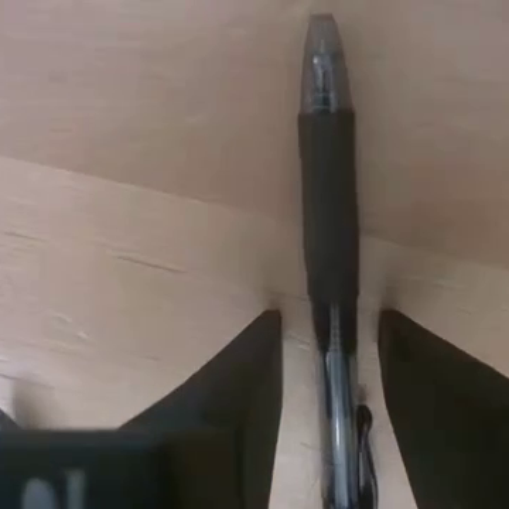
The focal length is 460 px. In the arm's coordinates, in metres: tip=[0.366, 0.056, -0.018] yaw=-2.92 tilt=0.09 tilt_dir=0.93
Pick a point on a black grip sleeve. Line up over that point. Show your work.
Black grip sleeve: pixel (324, 127)
Spot straight below the gripper: (342, 332)
Offset right in the image ~ -0.005 m
Offset up in the image ~ 0.048 m
Image right, in the arm's axes = (cos(yaw), sin(yaw)) = (cos(-2.92), sin(-2.92)) = (-0.976, -0.220)
Image up, in the arm's axes = (-sin(yaw), cos(yaw)) = (0.220, -0.976)
Move = offset right * image right + offset up * image up = -0.005 * (-0.976, -0.220) + 0.048 * (0.220, -0.976) = (0.015, -0.046) m
Goal = tip + move = (0.366, 0.056) + (0.015, -0.046) = (0.381, 0.010) m
Distance to move = sqrt(0.015**2 + (-0.046)**2) = 0.048 m
Lined up before the move (within 0.02 m)? 0.048 >= 0.02, so no
